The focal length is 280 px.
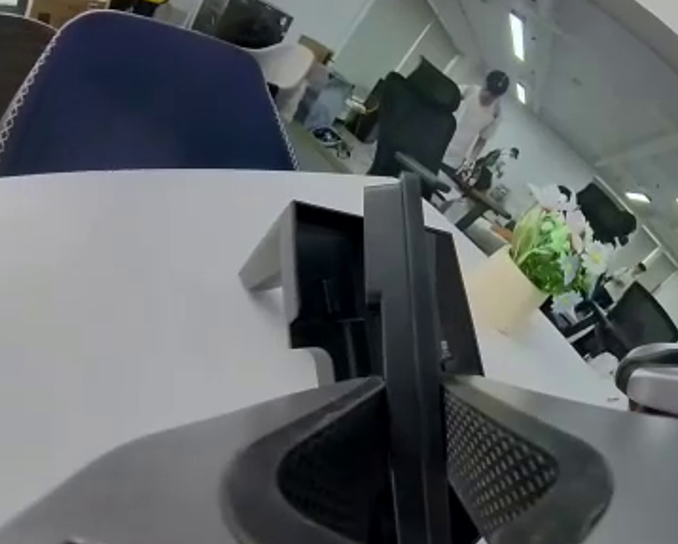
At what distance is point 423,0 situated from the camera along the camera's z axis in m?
2.975

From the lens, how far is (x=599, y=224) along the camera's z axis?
3.411 feet

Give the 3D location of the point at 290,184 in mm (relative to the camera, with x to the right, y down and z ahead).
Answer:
(-57, -98, 323)

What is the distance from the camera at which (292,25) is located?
2.499 meters

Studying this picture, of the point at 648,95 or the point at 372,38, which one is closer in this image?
the point at 648,95

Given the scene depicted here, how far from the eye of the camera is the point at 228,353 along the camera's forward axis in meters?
0.166

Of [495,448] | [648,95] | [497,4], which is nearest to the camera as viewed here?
[495,448]

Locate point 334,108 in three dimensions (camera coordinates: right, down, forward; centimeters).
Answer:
(-12.2, -192.3, 311.0)

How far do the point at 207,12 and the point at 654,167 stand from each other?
533.0 cm

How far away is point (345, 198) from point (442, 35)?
548.3 cm

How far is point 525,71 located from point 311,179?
5.302 meters

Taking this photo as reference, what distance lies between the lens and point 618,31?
116.8 cm

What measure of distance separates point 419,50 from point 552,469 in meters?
5.437

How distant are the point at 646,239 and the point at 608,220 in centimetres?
391.4

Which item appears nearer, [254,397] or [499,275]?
[254,397]

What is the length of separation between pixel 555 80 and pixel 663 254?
3.342m

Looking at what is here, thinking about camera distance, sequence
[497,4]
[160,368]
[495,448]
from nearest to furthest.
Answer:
[495,448]
[160,368]
[497,4]

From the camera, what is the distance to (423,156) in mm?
1230

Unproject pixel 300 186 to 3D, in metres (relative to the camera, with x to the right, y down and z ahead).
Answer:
(-0.047, -0.098, 0.329)

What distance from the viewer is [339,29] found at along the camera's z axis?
9.328 feet

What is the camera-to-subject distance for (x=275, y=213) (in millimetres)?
274

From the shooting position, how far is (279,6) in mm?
2228
